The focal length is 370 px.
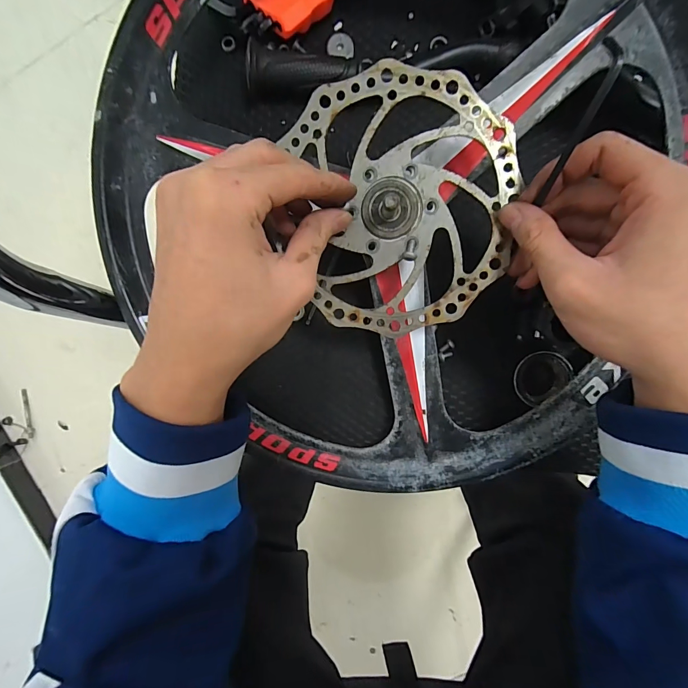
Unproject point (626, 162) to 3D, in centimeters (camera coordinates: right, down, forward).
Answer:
(13.0, -8.4, 16.9)

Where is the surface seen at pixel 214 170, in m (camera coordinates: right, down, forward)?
(-0.051, -0.068, 0.143)

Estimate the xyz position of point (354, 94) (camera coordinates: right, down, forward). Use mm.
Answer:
(6, -143, 210)

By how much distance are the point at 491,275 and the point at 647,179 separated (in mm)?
83

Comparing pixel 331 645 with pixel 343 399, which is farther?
pixel 331 645

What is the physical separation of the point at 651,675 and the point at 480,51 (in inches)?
15.32

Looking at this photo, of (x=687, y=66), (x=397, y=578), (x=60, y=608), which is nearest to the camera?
(x=60, y=608)

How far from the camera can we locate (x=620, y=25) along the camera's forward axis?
0.722ft

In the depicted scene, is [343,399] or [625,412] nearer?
[625,412]

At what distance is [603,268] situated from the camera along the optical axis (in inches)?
6.75

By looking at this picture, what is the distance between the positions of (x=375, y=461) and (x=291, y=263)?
0.186 meters

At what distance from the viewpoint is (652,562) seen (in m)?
0.175

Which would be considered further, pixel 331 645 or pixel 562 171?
pixel 331 645

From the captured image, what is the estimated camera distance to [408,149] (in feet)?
0.701

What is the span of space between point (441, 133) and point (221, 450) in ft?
0.697

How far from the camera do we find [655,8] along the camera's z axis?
8.46 inches

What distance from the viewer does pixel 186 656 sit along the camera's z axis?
186 millimetres

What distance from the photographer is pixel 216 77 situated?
30.5 centimetres

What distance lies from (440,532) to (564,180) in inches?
30.52

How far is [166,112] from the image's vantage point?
25.5 cm

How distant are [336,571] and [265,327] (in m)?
0.818

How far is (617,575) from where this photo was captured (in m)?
0.188

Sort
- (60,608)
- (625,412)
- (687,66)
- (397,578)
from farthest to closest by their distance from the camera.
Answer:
(397,578), (687,66), (625,412), (60,608)
